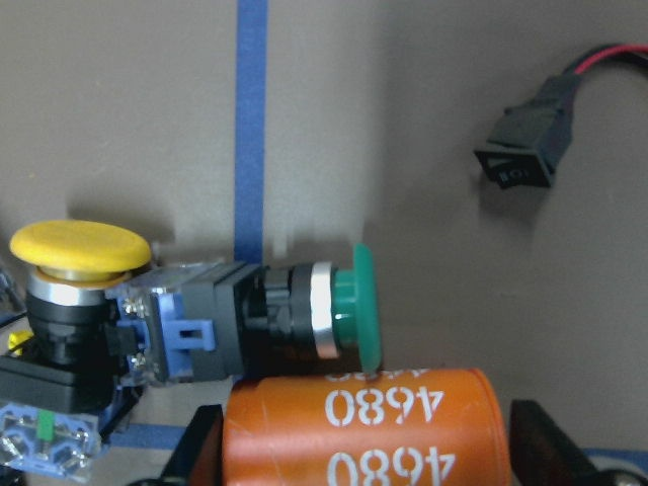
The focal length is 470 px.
**Question:** The spot at pixel [114, 428] or the spot at pixel [338, 302], farther from camera? Tell me briefly.
**Answer:** The spot at pixel [114, 428], I'd say.

**Question:** What is the Euclidean distance between the spot at pixel [13, 159] and the spot at pixel [232, 379]? Answer in a sentence.
**Answer:** That's roughly 109 millimetres.

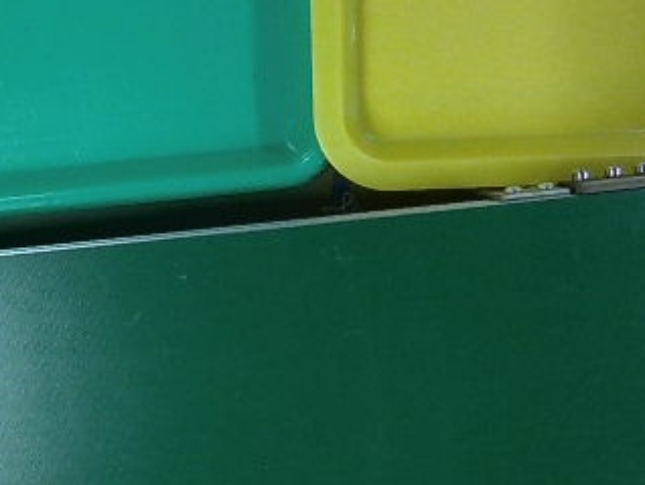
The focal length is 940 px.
**Question:** What is the Euclidean distance between the spot at pixel [412, 163] and the spot at pixel [242, 378]? Answer in a sentence.
**Answer:** That's roughly 133 millimetres.

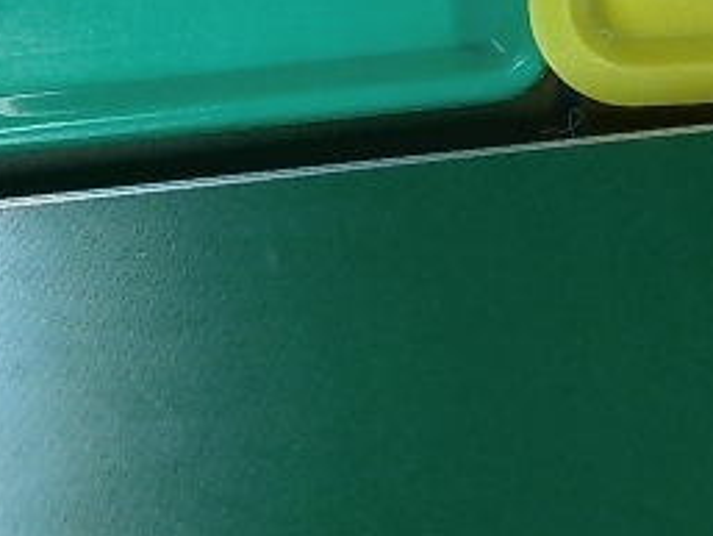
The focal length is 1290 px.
**Question:** What is the Euclidean distance between the spot at pixel [689, 48] and the spot at pixel [87, 115]? Answer in a sentence.
**Answer:** That's roughly 218 millimetres.

